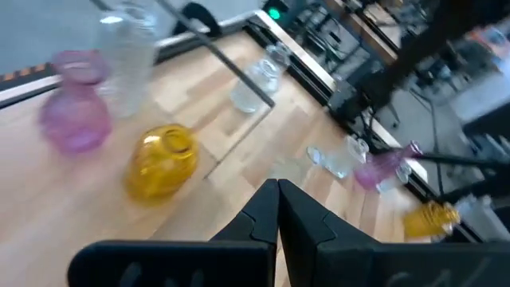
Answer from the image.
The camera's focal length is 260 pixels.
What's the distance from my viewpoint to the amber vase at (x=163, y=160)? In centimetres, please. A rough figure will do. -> 24 centimetres from the camera.
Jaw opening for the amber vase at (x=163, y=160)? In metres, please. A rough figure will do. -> Around 0.06 metres, I'd say.
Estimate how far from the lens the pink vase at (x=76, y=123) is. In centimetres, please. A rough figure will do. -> Somewhere near 23 centimetres.
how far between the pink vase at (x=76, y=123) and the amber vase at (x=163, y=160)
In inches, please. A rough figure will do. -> roughly 3 inches
